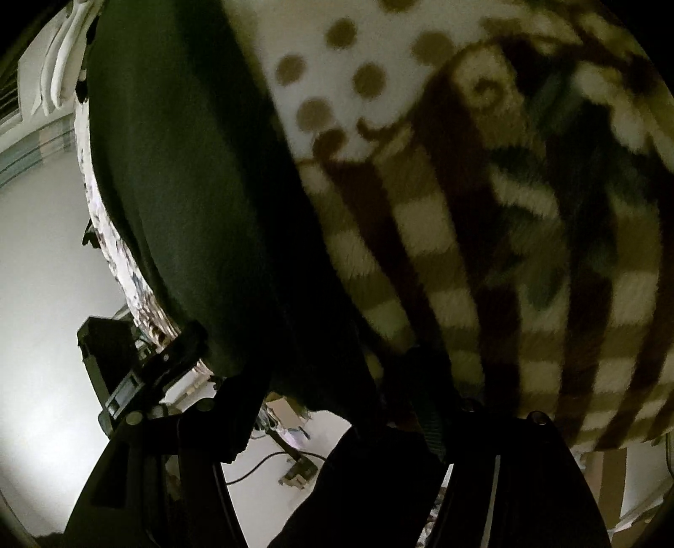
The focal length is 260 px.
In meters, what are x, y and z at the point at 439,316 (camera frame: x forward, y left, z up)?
(0.079, -0.033, -0.010)

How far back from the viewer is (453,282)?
7.1cm

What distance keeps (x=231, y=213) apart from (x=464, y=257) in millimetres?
78

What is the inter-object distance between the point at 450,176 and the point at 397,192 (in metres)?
0.015

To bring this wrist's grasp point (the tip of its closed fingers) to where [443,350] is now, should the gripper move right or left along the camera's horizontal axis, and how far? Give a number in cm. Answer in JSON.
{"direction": "right", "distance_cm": 3.6}

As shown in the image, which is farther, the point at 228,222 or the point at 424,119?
the point at 228,222

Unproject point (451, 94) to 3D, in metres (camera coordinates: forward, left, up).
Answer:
(0.045, -0.027, 0.045)

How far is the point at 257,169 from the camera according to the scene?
77 millimetres

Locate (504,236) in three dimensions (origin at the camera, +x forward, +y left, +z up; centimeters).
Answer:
(5.7, -4.3, 1.3)

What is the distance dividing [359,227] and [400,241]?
0.013 meters

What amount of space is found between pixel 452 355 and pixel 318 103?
91mm

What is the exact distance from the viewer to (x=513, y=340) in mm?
68

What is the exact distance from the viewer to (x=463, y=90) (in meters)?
0.043

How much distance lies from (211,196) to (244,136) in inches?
1.03

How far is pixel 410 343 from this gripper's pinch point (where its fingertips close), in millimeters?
49

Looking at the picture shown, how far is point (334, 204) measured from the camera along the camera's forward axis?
7.8 cm

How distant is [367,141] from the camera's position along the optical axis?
6.2 centimetres

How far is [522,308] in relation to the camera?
0.062m

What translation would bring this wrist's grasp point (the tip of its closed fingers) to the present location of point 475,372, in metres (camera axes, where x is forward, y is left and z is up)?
(-0.048, -0.049, 0.006)

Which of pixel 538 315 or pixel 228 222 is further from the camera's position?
pixel 228 222

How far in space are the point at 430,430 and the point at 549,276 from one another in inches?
2.33

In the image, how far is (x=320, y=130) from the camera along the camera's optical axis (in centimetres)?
6.6

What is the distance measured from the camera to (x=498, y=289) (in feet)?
0.211

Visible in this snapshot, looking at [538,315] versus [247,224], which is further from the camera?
[247,224]
